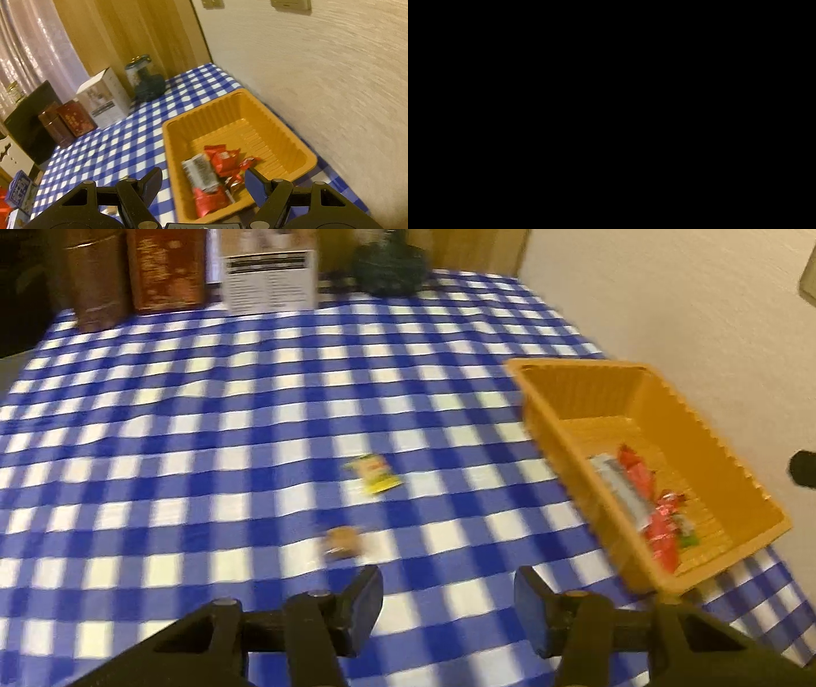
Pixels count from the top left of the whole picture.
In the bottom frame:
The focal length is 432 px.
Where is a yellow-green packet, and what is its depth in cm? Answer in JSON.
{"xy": [373, 475], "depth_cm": 35.3}
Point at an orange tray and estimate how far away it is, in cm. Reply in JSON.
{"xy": [716, 458], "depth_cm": 39.6}
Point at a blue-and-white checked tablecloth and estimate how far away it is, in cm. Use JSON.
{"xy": [174, 429], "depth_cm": 35.7}
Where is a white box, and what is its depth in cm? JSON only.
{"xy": [270, 241], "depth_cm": 46.7}
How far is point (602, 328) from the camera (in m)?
0.61
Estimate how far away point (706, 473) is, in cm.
40.9
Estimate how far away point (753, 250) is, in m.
0.35
